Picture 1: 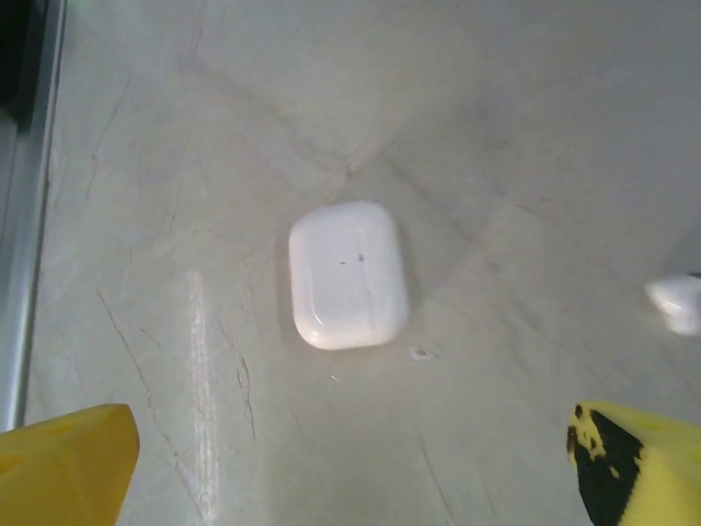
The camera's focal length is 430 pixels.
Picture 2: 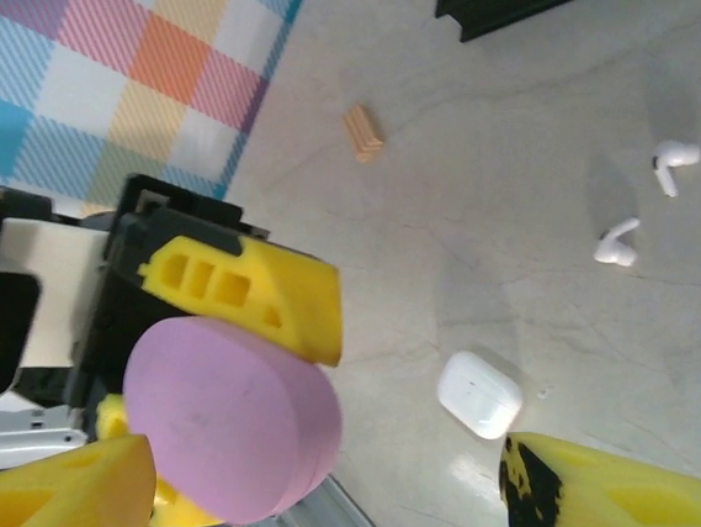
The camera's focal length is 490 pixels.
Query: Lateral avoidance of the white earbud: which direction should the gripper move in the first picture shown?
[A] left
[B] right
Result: [A] left
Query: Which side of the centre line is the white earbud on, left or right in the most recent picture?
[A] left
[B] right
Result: [B] right
